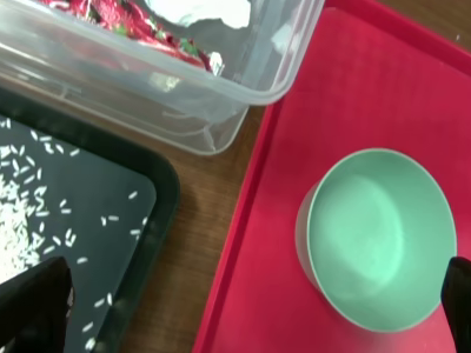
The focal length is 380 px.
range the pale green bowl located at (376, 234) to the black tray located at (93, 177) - 21.5 cm
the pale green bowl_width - 11.6 cm
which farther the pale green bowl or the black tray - The pale green bowl
